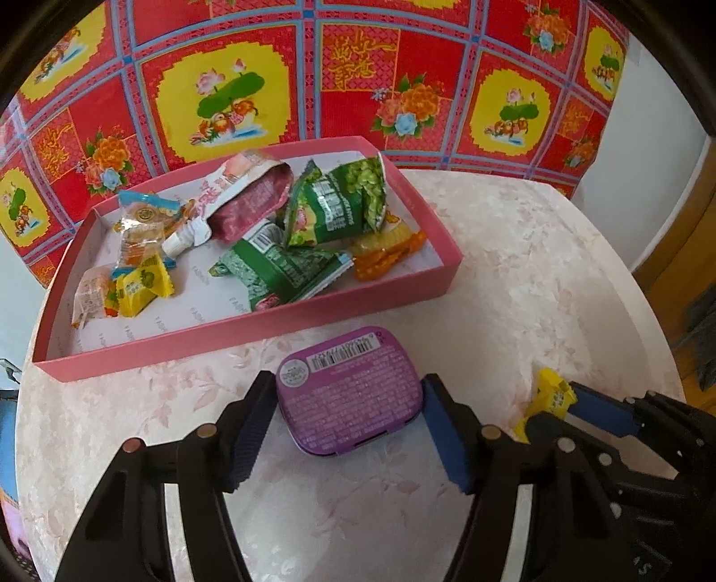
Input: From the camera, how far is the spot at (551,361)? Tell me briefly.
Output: Depth: 13.6 cm.
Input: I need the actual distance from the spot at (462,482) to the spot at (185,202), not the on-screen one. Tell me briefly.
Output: I get 27.6 cm.
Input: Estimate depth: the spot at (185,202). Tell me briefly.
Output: 20.9 cm from the camera.
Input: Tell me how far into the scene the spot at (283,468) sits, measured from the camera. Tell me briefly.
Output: It's about 10.4 cm away.
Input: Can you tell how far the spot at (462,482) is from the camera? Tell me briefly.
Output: It's roughly 6.3 cm from the lens.
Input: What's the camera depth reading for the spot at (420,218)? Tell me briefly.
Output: 16.8 cm from the camera.
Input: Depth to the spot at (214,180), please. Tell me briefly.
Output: Roughly 16.8 cm from the viewpoint.
